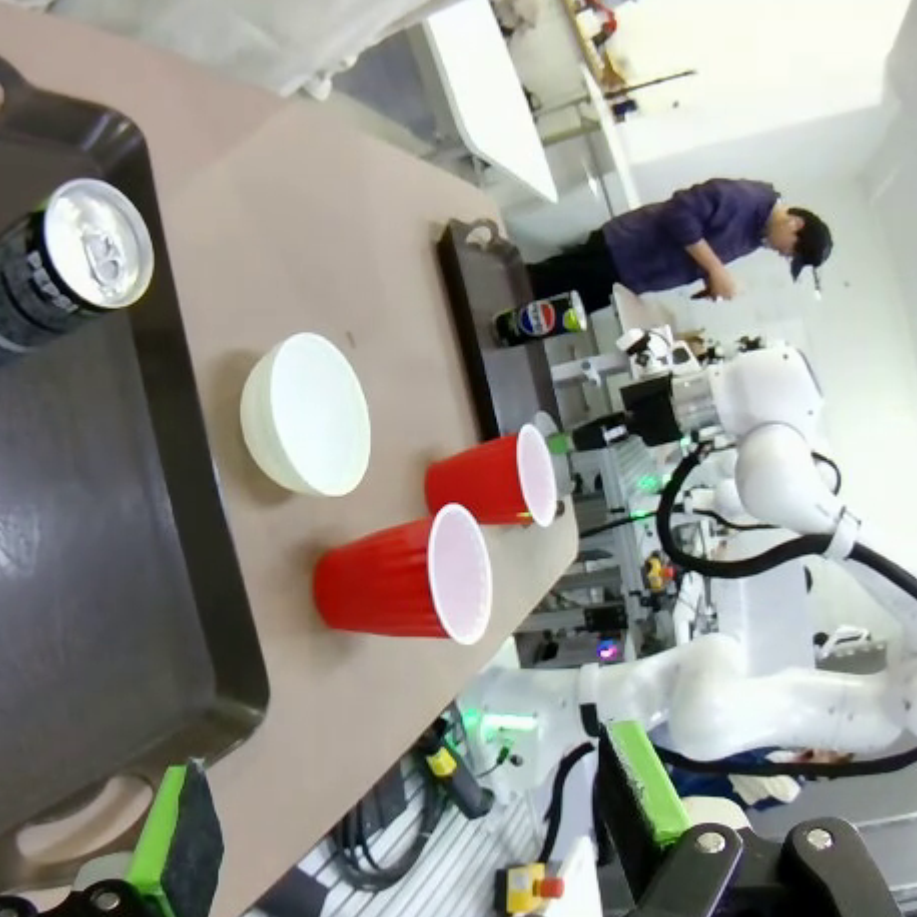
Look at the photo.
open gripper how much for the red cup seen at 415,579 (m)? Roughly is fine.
Approximately 0.07 m.
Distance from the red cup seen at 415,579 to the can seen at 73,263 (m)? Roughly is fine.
Approximately 0.30 m.
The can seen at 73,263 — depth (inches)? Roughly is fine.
Approximately 9 in.
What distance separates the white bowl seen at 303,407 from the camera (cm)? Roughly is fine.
Approximately 47 cm.
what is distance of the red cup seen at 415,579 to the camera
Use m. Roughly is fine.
Approximately 0.46 m.
